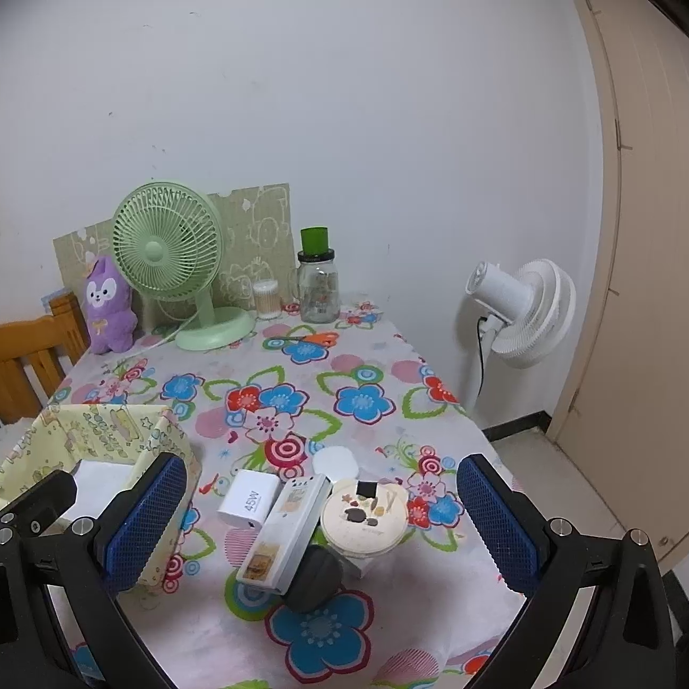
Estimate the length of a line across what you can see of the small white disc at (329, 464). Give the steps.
Actual size ≈ 4.6 cm
Edges: (312, 468), (356, 460)
Apparent size = sqrt((356 - 312)^2 + (468 - 460)^2) = 45 px
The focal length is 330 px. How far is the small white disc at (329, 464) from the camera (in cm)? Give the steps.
Depth = focal length * actual size / apparent size = 330 * 4.6 / 45 = 33.7 cm
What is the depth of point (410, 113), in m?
0.571
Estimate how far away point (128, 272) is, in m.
0.486
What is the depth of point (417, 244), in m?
0.747
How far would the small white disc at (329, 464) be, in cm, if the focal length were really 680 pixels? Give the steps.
Depth = focal length * actual size / apparent size = 680 * 4.6 / 45 = 69.5 cm
